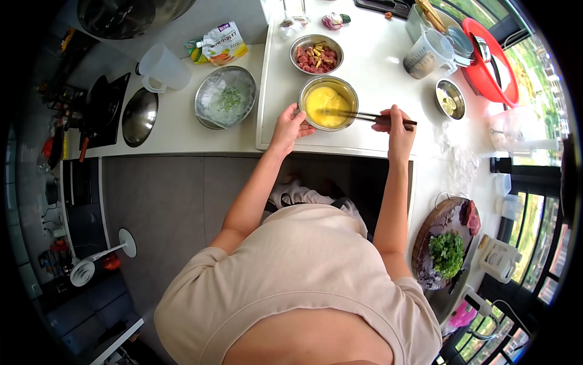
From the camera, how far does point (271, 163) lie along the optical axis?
38.9 cm

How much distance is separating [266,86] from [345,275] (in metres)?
0.488

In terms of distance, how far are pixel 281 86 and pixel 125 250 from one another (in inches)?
94.32

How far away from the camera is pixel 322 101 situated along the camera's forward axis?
0.450 meters

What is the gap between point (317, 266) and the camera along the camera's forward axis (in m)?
0.204

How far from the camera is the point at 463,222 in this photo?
0.414 metres

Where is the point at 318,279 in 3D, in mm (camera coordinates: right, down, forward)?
(29, 108, 184)

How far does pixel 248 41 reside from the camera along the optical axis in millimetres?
563

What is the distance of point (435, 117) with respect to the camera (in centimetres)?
44.6

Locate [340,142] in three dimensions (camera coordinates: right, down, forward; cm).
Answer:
(12.6, -10.1, 46.7)

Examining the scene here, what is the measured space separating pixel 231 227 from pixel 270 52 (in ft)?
1.632

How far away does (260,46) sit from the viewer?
22.17 inches

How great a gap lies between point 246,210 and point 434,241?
54.6 centimetres

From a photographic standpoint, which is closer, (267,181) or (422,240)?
(267,181)

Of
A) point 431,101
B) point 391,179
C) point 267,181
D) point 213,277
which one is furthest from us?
point 431,101

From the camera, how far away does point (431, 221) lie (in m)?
0.443

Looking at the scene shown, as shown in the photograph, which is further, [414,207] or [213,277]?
[414,207]

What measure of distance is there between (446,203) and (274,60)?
2.247 ft

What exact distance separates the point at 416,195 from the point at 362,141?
0.236 meters

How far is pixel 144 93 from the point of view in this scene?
57.1cm

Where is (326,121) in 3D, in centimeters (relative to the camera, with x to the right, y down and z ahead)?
(8.5, -14.9, 44.0)

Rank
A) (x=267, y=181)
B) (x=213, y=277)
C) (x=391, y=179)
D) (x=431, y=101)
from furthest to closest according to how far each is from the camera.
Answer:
(x=431, y=101)
(x=267, y=181)
(x=391, y=179)
(x=213, y=277)
